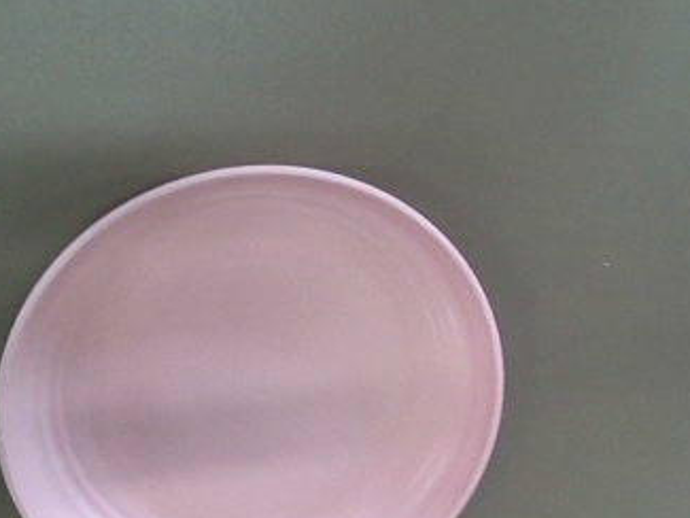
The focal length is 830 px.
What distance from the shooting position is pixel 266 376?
33.9 centimetres

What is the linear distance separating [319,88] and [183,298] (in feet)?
0.31

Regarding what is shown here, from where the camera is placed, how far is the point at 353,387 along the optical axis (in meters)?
0.35

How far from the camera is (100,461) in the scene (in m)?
0.33

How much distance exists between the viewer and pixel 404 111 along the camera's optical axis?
325 millimetres

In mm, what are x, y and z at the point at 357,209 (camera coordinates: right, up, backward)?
(5, 18, -315)

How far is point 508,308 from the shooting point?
0.36 meters

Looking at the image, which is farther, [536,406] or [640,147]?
[536,406]

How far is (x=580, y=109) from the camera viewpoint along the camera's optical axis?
0.34 m

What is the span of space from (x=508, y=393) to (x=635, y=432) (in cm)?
7.6

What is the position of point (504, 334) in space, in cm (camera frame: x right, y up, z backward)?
(7.0, -3.4, -36.2)

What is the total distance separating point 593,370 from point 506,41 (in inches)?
6.07

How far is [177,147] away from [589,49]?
6.59 inches

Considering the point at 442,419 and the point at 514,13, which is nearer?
the point at 514,13

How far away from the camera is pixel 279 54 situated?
30.8cm

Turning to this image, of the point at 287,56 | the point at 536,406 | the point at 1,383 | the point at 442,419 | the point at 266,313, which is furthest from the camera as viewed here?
the point at 536,406

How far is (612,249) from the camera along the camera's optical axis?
36.4 centimetres

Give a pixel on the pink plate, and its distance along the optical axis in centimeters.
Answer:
(247,395), 33.9 centimeters
